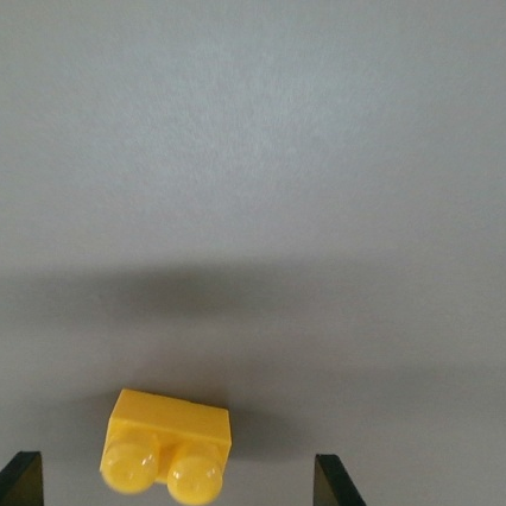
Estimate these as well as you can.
What distance is the yellow block from the camera at?
Close to 22.6 cm.
The yellow block width?
About 6.0 cm, judging by the image.
